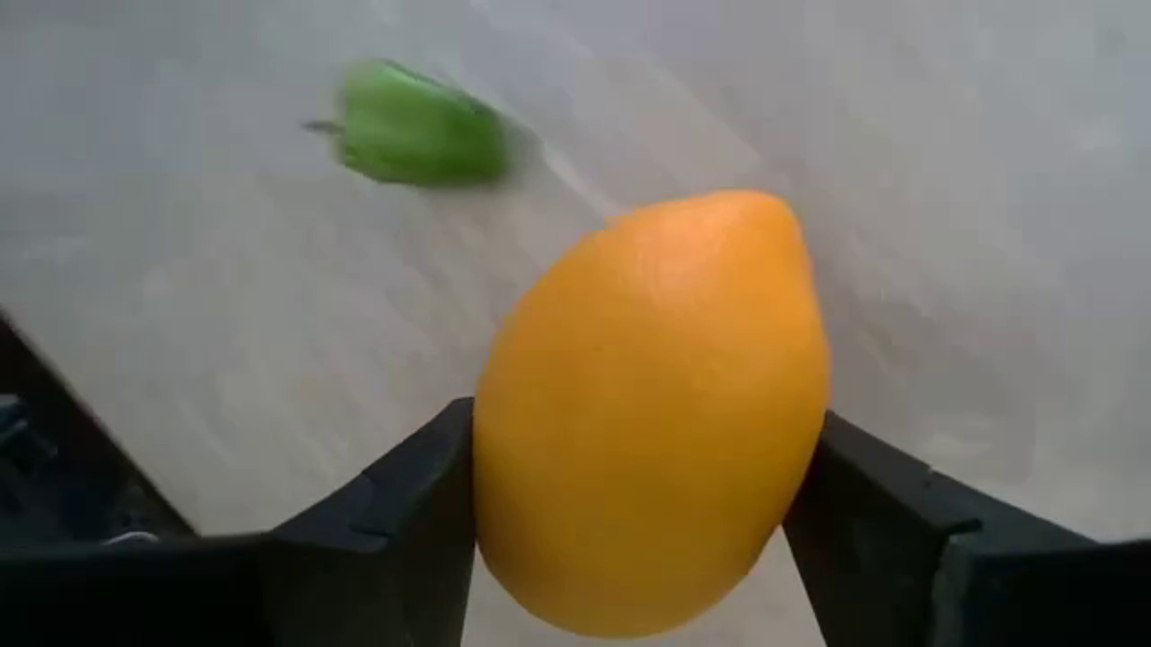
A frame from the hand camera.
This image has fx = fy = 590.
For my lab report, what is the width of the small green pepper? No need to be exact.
approximately 2 centimetres

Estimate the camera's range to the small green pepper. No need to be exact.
approximately 12 centimetres

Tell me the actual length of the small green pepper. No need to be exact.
approximately 4 centimetres

